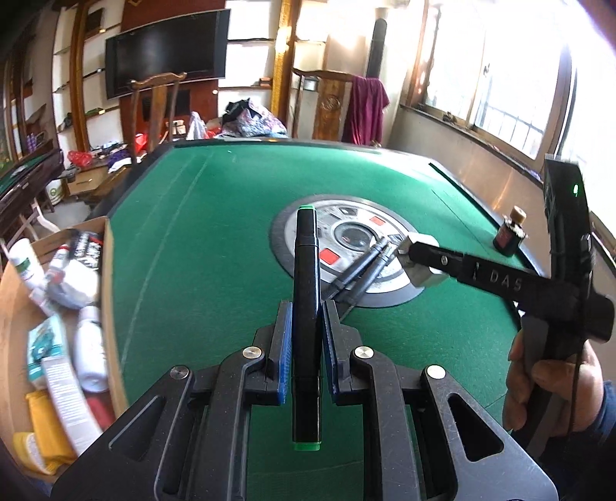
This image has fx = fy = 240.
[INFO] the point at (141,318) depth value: 191 mm
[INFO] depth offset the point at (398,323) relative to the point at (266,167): -250 mm
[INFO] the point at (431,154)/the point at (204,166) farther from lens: the point at (431,154)
